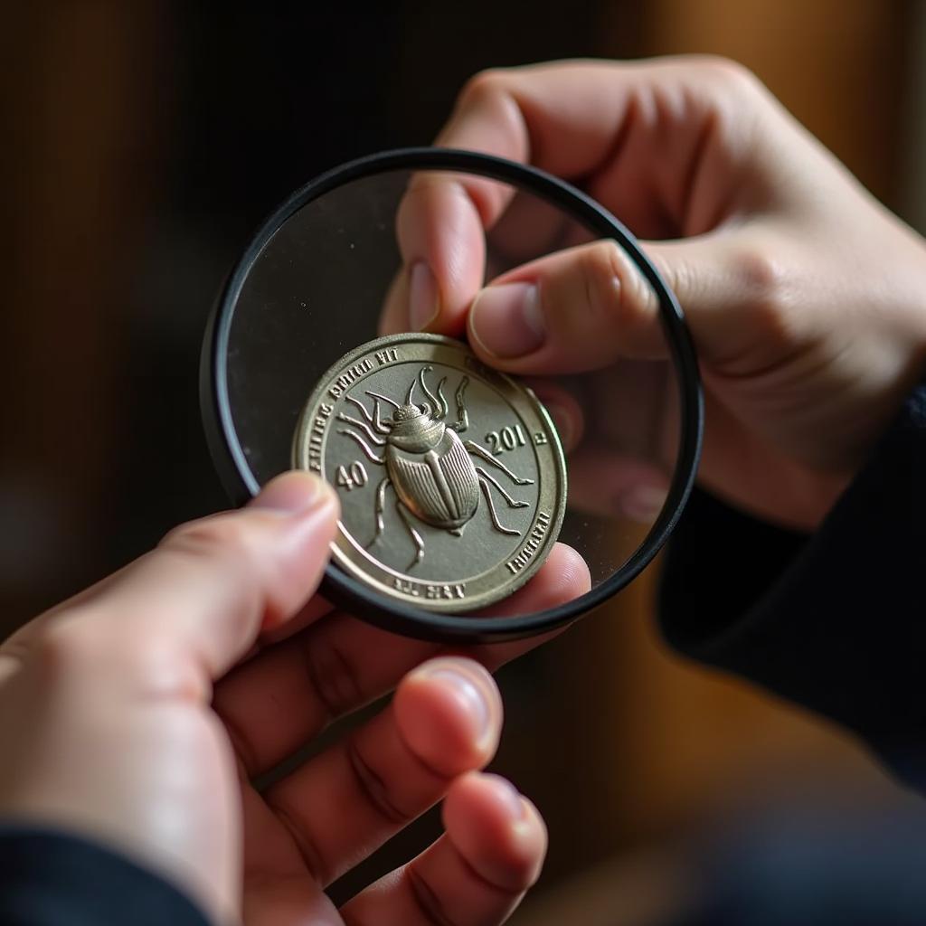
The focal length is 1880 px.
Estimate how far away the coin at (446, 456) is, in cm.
27.5
